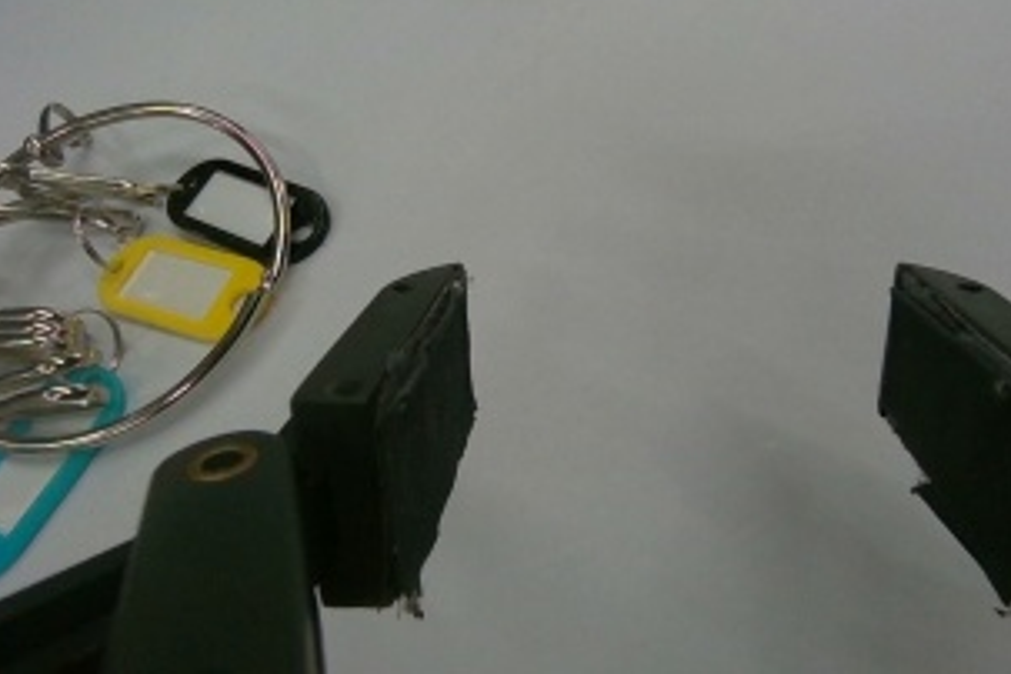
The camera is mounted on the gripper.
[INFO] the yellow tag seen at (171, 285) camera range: 17.5 cm
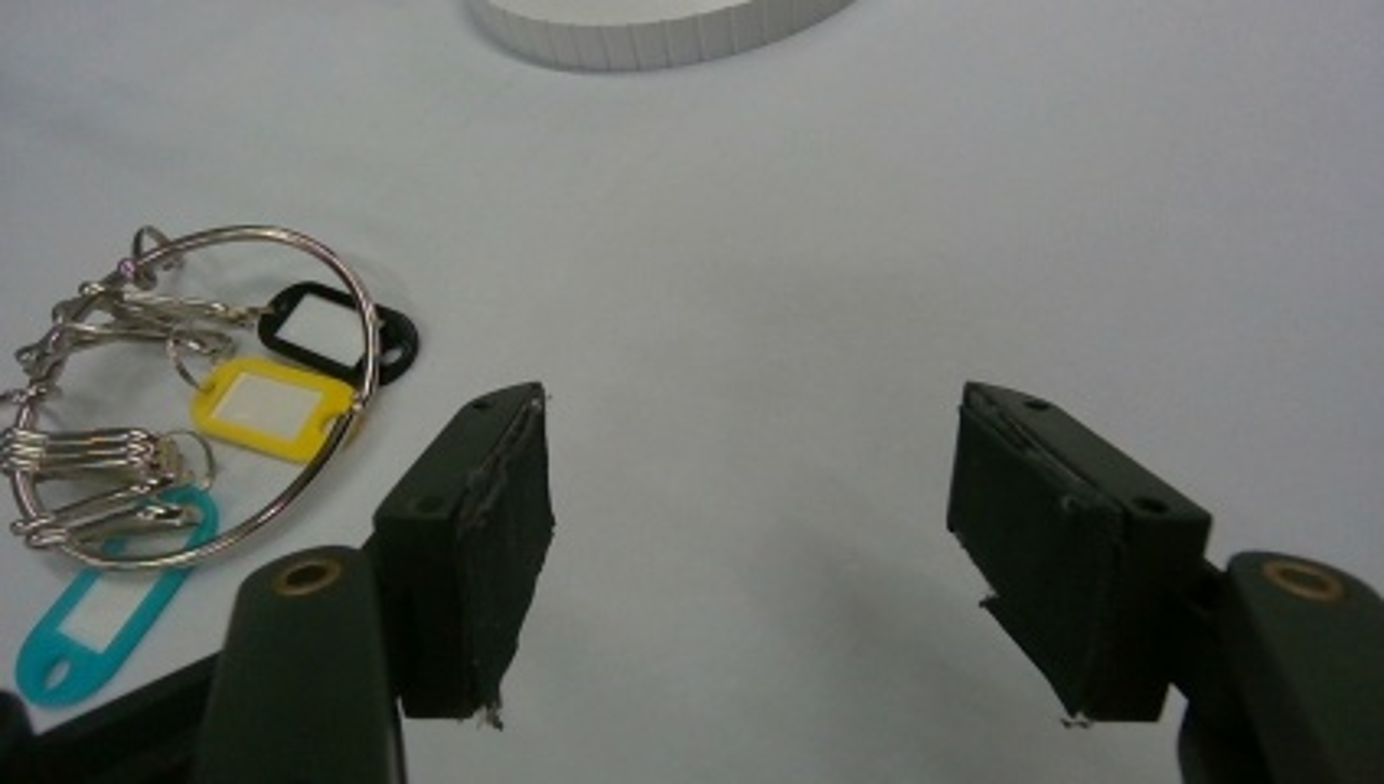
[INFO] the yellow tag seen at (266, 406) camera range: 17.4 cm
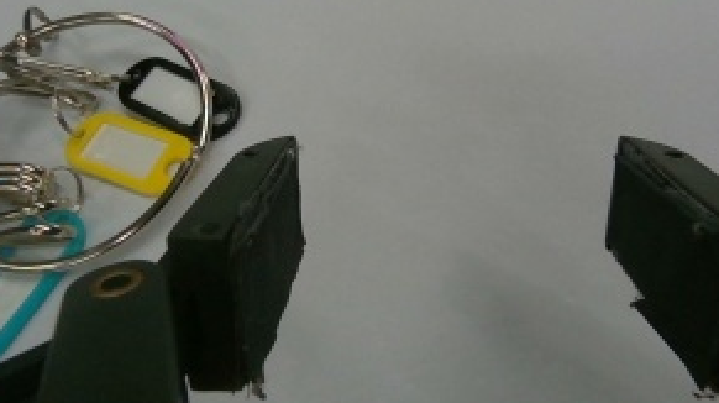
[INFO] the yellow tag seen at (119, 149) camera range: 17.5 cm
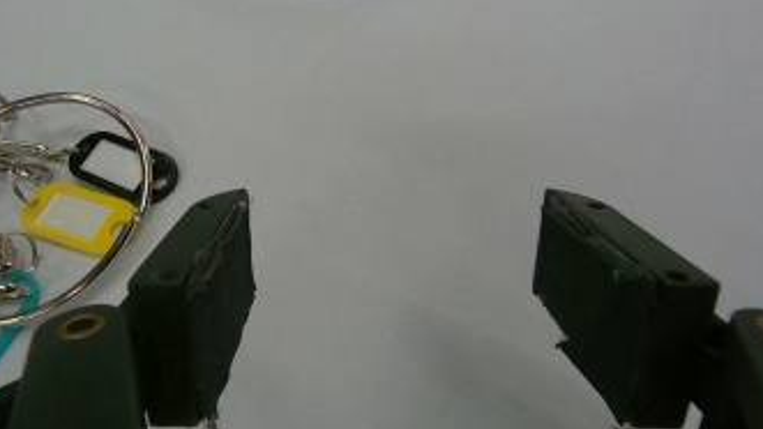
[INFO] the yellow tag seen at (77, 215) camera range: 17.9 cm
